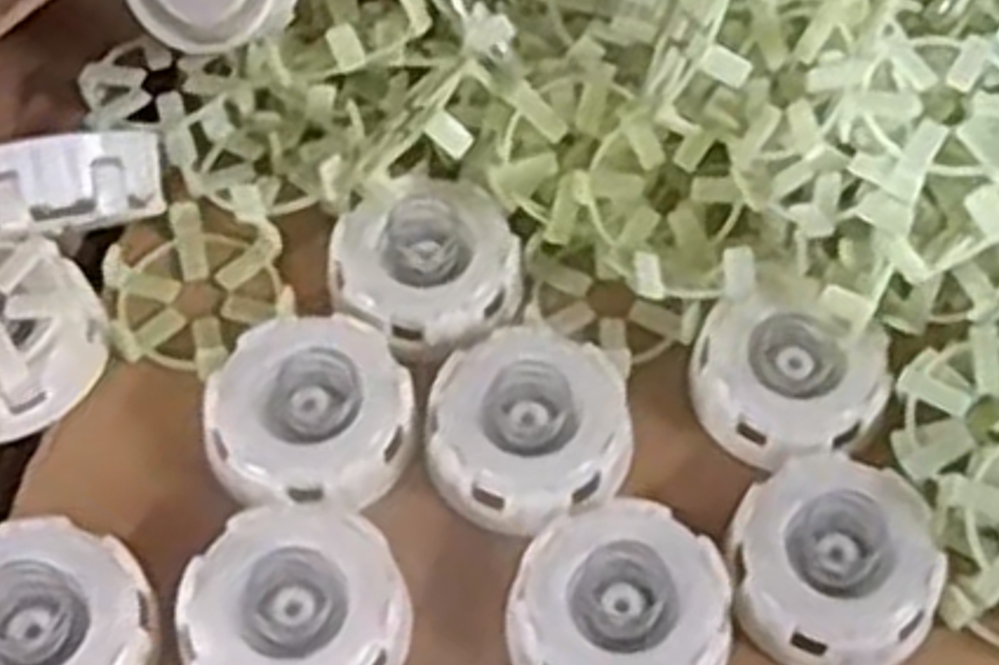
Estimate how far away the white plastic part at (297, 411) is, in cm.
43.9
